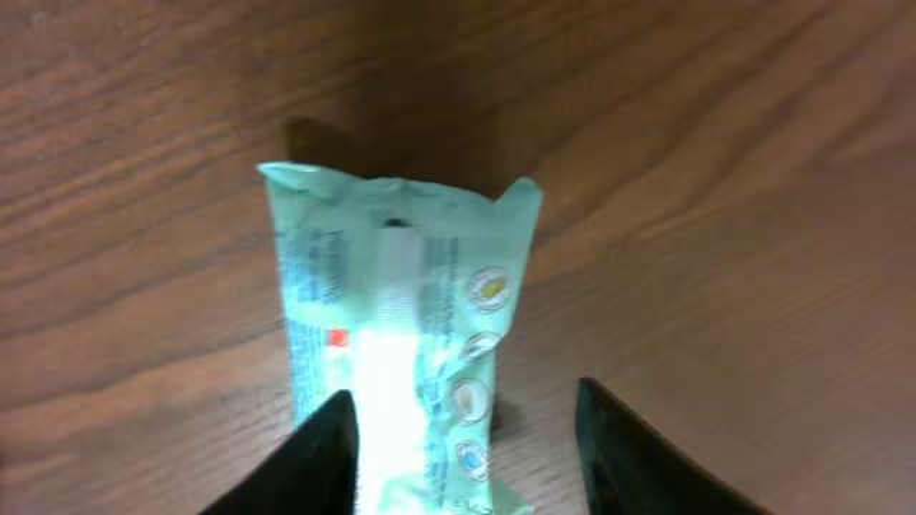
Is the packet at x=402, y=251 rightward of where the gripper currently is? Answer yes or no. no
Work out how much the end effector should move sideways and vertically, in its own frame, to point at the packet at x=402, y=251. left 0.014 meters and up 0.021 meters
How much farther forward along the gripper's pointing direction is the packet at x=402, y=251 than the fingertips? 0.040 meters
